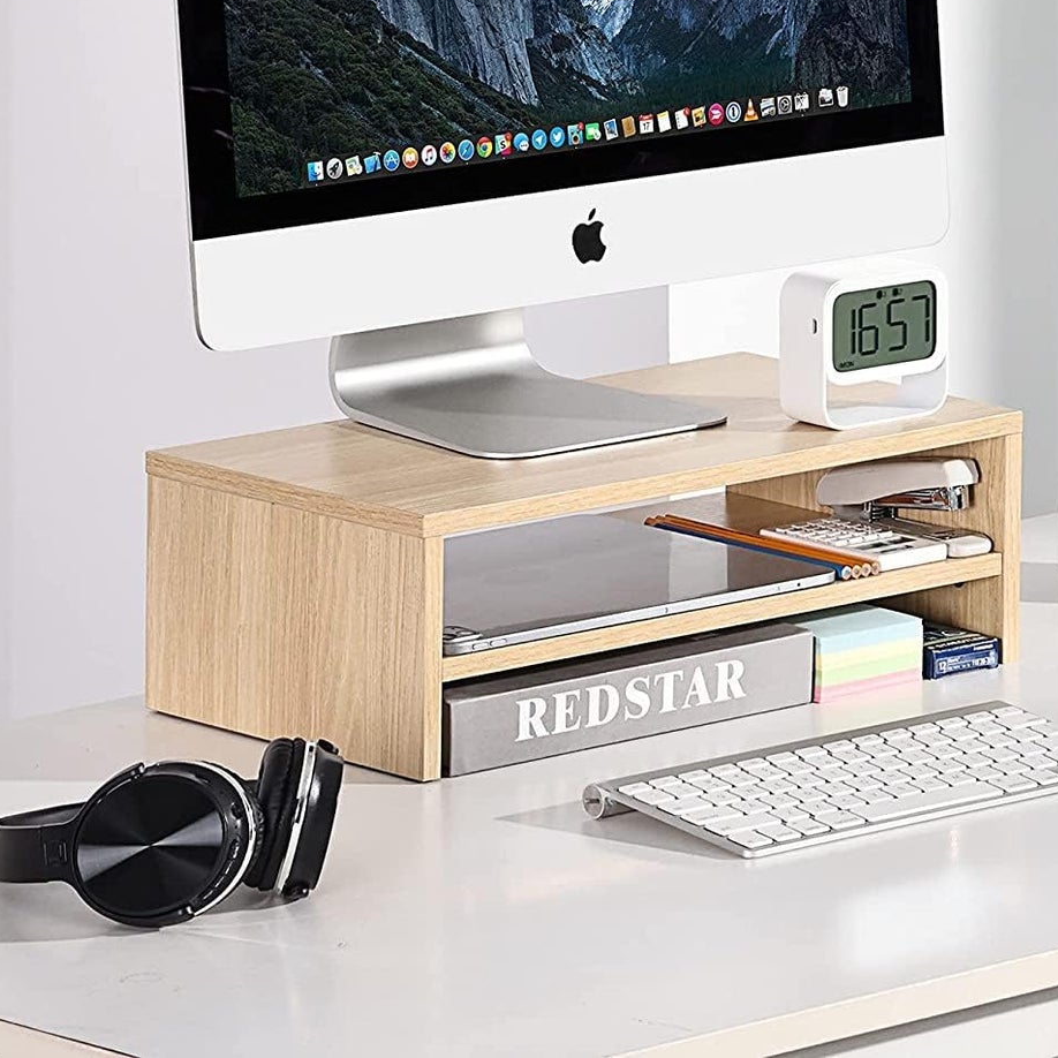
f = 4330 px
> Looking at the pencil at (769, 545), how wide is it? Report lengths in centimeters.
~0.8 cm
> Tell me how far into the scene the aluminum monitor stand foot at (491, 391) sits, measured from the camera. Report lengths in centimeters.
~227.5 cm
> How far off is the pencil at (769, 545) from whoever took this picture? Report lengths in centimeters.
~228.6 cm
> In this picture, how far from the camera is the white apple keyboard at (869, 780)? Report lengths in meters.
~2.057 m
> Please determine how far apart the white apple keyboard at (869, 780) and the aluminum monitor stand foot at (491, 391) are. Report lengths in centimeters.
~34.0 cm
